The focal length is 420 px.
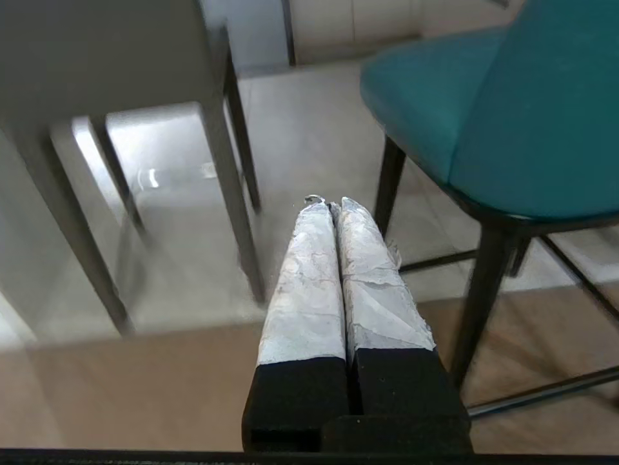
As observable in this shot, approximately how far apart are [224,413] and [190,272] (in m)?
0.443

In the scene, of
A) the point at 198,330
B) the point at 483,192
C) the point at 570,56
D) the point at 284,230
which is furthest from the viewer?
the point at 284,230

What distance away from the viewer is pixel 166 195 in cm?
147.2

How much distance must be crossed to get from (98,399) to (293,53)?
2091mm

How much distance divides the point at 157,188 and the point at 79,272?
0.431 meters

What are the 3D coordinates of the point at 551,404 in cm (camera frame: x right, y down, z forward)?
(47.9, 34.1, 83.2)

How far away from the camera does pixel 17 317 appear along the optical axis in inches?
39.02

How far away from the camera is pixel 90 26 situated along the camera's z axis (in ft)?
1.987

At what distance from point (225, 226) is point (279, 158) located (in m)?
0.435

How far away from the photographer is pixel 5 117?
66.5 centimetres

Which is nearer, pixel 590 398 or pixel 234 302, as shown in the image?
pixel 590 398

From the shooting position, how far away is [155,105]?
70.1 cm

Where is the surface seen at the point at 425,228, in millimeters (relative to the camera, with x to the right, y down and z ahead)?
(342, -11, 1253)

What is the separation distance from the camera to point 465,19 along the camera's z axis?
1.774 m

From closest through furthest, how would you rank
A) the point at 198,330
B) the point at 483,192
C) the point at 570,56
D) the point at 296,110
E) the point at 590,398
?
the point at 570,56, the point at 483,192, the point at 590,398, the point at 198,330, the point at 296,110

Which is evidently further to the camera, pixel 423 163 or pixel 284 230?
pixel 284 230

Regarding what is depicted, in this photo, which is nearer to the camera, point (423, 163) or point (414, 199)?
point (423, 163)

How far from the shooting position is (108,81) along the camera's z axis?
0.660m

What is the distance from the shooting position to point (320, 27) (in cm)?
235.7

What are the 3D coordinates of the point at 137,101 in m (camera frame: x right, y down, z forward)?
(-0.290, -0.219, 0.690)

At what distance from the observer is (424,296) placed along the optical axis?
1062mm

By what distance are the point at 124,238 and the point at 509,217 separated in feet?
3.861

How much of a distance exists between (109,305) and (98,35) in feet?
1.959
